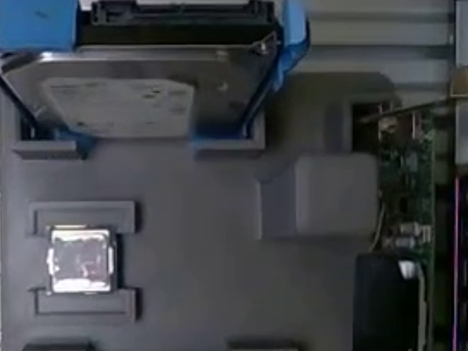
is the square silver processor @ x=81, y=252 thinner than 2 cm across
nope
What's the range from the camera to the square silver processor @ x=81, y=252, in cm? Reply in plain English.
Its depth is about 35.8 cm.
